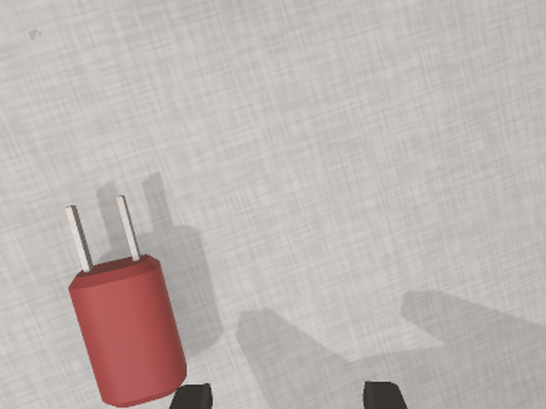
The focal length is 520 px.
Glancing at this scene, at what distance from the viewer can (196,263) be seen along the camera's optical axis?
0.515 feet

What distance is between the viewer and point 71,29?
14.9cm

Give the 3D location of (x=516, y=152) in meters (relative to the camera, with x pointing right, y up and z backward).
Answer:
(0.081, 0.016, -0.173)

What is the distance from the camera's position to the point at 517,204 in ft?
0.572

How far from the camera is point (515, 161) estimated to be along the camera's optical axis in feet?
0.568

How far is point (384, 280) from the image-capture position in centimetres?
16.7

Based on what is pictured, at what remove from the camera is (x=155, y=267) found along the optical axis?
0.137 meters

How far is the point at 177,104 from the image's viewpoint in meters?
0.154

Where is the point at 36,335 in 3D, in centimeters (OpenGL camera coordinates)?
(-6.8, -3.8, -15.0)

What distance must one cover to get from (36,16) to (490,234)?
0.150 meters

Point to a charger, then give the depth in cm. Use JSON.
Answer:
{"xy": [127, 322], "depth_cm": 13.0}

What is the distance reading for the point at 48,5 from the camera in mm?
148

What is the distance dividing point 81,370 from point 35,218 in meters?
0.046
